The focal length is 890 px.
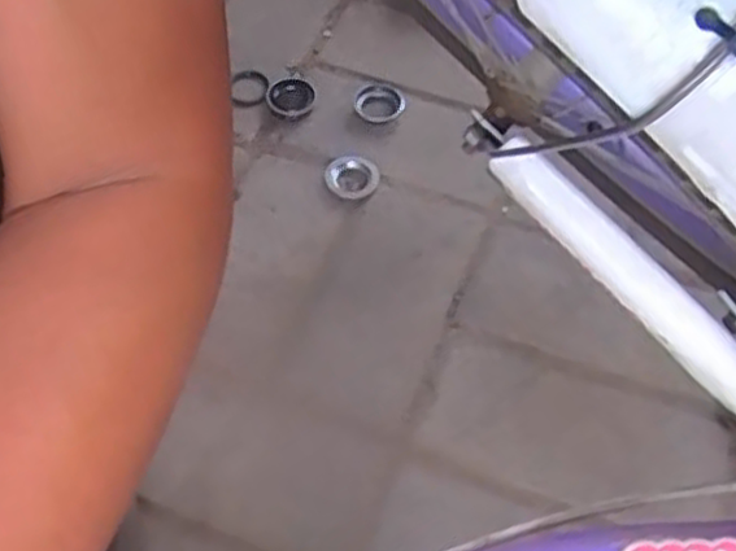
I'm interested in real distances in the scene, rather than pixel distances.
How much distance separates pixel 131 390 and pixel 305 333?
349mm

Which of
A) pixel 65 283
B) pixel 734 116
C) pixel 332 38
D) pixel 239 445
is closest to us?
pixel 734 116

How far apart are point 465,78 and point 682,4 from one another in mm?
552

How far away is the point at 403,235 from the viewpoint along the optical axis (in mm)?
670

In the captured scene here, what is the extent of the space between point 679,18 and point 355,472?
1.277ft

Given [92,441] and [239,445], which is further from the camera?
[239,445]

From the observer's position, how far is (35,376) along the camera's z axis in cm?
25.8

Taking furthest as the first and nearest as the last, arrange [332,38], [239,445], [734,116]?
[332,38] → [239,445] → [734,116]

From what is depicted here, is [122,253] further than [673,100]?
Yes

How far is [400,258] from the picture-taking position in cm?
65.8

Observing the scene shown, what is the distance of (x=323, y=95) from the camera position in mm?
741

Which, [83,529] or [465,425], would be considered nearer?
[83,529]

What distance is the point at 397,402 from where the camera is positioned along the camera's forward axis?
23.22 inches

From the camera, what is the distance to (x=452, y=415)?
0.592 metres

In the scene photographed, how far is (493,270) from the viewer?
0.651 meters

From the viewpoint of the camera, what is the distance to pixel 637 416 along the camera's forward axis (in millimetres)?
596

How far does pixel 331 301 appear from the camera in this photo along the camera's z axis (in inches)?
25.07

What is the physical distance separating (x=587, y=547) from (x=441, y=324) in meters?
0.311

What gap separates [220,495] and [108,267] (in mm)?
315

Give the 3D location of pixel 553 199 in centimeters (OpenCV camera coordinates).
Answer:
(8.4, -3.5, 41.1)

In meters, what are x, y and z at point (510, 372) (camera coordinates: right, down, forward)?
(0.096, 0.065, 0.606)

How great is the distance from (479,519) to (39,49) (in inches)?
15.72

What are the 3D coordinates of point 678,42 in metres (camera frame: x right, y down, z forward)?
(0.080, -0.060, 0.233)
